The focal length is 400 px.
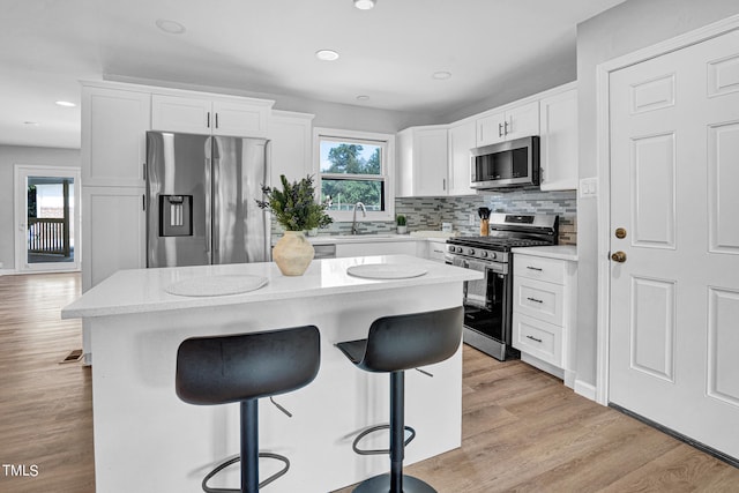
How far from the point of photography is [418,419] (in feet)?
6.47

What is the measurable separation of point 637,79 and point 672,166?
0.55 m

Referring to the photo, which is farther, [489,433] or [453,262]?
[453,262]

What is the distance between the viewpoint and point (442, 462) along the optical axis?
1.95m

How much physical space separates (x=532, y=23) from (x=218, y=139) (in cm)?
248

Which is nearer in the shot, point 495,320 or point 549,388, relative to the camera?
point 549,388

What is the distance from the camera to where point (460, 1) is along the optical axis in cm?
241

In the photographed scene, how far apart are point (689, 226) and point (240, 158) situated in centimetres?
307

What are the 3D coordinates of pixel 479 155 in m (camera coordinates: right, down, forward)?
(1.07, -0.89, 3.88)

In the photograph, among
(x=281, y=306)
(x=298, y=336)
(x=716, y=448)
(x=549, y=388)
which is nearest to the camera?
(x=298, y=336)

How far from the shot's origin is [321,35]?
287cm

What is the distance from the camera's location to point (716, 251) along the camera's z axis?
1.95 meters

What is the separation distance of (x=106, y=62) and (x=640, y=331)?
445cm

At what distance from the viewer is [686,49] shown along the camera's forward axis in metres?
2.04

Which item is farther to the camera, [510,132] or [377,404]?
[510,132]

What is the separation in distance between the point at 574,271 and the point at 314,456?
6.77 ft

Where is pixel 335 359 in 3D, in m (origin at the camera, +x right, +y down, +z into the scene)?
(-0.15, 0.50, 1.76)

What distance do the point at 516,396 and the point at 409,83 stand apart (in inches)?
117

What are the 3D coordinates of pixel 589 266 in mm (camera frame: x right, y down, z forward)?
(1431, 128, 2588)

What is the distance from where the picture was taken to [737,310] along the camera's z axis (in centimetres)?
188

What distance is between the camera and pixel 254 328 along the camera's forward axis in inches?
62.7

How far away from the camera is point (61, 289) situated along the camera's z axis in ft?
20.4

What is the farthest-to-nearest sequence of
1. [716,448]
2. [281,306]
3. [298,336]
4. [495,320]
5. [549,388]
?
[495,320], [549,388], [716,448], [281,306], [298,336]
